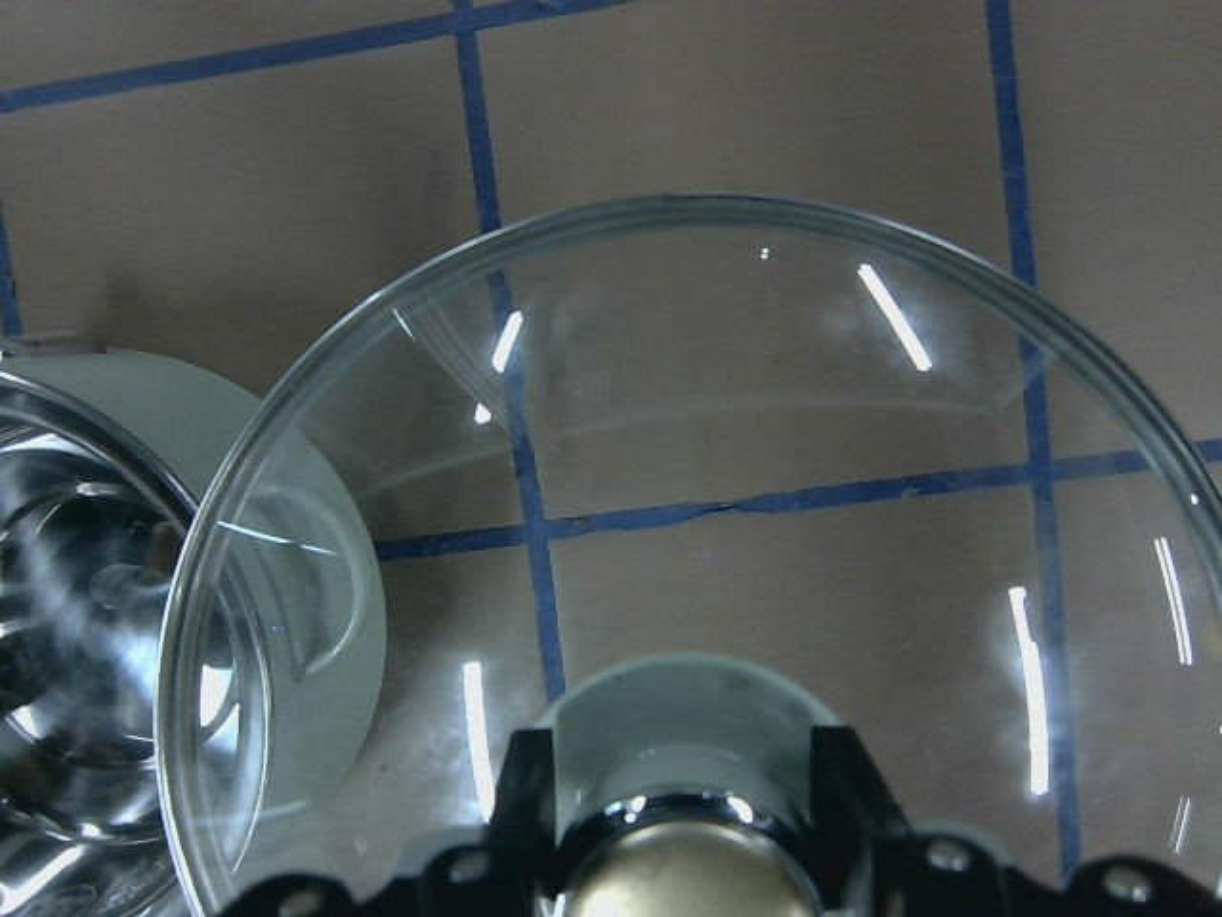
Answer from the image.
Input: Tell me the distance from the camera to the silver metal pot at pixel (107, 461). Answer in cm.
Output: 30.1 centimetres
